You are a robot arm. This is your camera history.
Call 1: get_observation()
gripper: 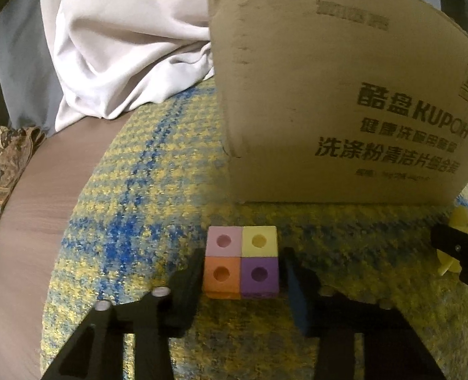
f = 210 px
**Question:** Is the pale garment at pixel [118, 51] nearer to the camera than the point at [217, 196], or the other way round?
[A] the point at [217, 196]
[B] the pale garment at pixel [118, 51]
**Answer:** A

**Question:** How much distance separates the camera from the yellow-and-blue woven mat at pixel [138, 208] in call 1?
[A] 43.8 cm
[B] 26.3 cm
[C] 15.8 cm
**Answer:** C

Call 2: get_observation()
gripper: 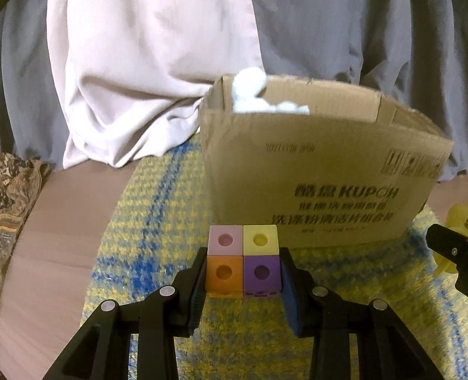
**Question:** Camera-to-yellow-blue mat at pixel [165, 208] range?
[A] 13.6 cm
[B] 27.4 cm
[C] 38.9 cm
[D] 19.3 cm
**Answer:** B

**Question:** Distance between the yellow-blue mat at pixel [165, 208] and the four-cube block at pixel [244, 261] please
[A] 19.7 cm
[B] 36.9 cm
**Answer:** A

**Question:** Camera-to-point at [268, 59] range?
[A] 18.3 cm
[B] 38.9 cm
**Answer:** B

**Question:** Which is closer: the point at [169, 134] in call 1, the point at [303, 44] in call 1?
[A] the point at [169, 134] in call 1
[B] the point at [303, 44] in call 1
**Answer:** B

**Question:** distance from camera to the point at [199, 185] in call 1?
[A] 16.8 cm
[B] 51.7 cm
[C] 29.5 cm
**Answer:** A

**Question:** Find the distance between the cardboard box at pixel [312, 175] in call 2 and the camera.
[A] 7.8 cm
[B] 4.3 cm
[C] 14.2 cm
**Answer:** C

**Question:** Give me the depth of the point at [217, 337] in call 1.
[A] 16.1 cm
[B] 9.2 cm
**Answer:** B

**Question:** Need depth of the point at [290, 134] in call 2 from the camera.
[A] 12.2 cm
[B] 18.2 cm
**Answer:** A

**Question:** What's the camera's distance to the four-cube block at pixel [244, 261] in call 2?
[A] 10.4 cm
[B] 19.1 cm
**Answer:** A

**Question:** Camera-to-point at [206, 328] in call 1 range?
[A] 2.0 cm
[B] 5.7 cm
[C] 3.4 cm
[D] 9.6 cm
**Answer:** D

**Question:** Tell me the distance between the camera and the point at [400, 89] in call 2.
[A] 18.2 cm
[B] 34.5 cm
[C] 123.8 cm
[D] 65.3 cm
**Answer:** B

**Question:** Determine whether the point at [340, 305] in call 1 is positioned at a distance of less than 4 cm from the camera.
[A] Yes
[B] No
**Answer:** B

